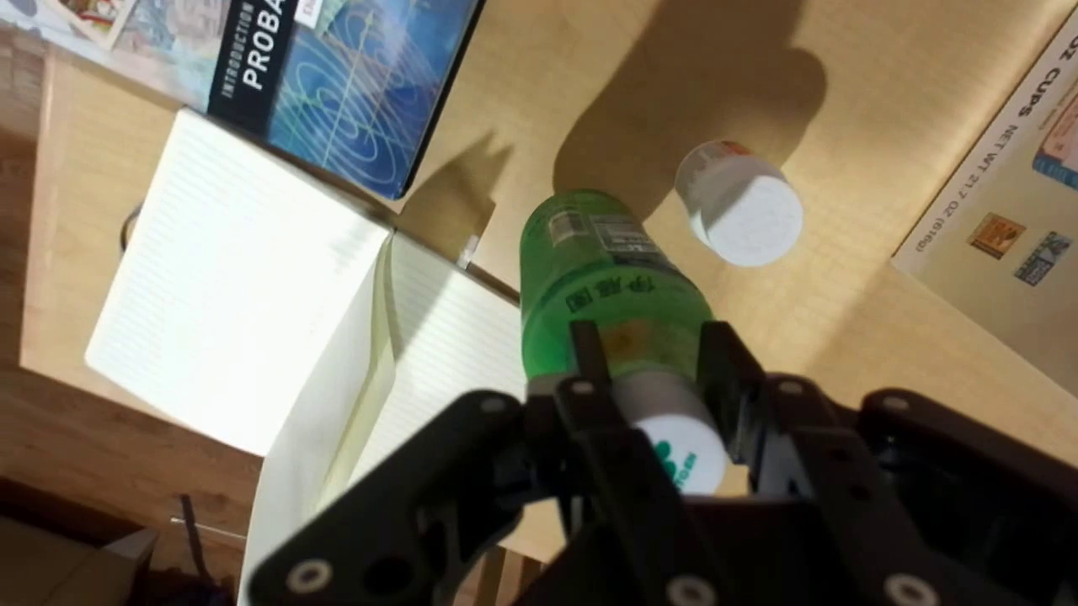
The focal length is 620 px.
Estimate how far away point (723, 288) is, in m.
0.392
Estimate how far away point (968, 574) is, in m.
0.080
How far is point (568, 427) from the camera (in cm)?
11.4
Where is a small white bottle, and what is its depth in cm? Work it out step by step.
Location: (739, 196)
Opposite edges: (705, 244), (769, 164)
Apparent span = sqrt((769 - 705)^2 + (244 - 164)^2) = 102 px
True span: about 4.6 cm
Distance = focal length * true span / apparent span = 620 * 4.6 / 102 = 28.0 cm
